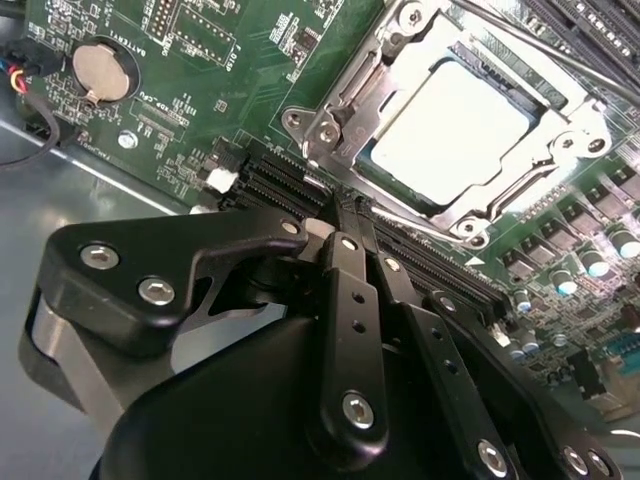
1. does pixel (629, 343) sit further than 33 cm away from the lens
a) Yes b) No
b
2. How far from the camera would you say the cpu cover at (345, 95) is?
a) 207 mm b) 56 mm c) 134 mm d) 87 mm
c
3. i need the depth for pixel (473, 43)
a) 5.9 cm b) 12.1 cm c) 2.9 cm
b
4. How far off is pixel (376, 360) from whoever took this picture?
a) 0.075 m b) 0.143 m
a
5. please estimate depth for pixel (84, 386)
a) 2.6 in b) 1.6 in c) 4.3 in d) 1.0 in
a
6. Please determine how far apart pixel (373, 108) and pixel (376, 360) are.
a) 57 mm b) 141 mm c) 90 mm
c
